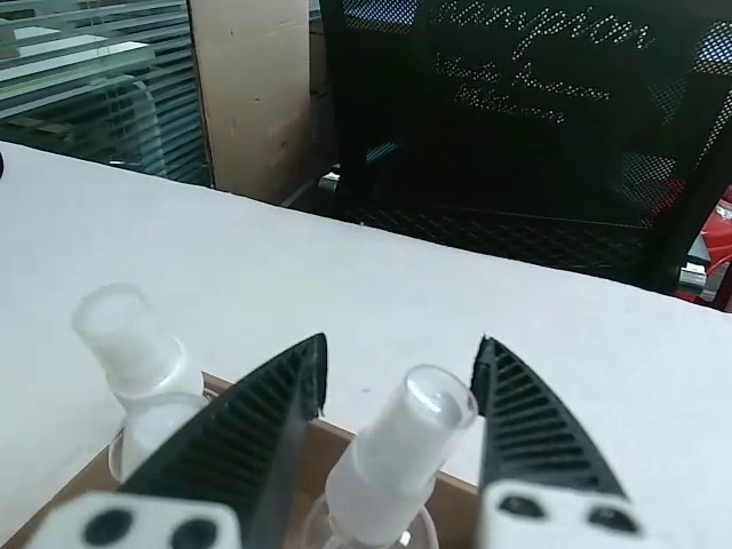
Need the closer of the spot at (430, 319) and the spot at (619, 141) to the camera. the spot at (430, 319)
What's the z-distance of the spot at (583, 407) from the camera? I need it in centimetres. 33.4 centimetres
which is deeper the spot at (663, 445) or the spot at (169, 225) the spot at (169, 225)
Need depth of the spot at (572, 52) from the camera. I need it in centimetres. 56.2 centimetres
Depth estimate for the spot at (572, 25), please. I need it in centimetres. 55.3 centimetres
